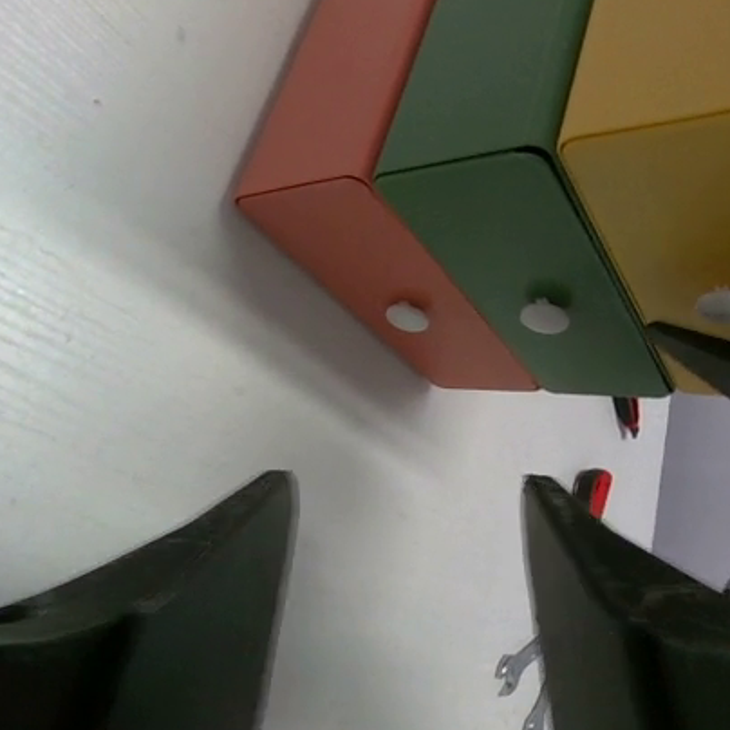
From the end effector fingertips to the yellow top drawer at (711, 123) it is 13.7 centimeters.
